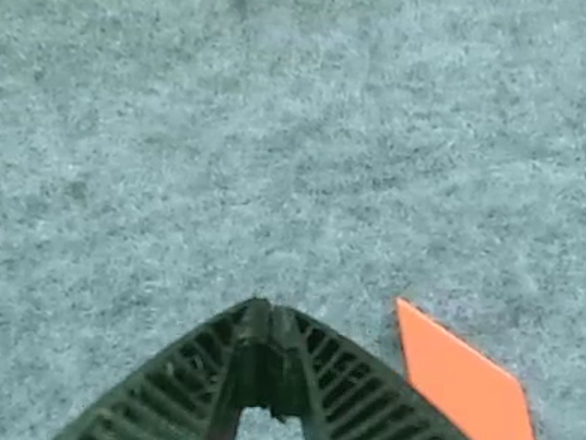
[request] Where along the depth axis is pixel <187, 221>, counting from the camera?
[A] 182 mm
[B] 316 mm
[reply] [A] 182 mm
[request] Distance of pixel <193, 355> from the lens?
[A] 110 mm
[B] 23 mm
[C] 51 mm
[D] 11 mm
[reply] [A] 110 mm
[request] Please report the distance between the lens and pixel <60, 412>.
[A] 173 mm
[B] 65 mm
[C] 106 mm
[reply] [A] 173 mm
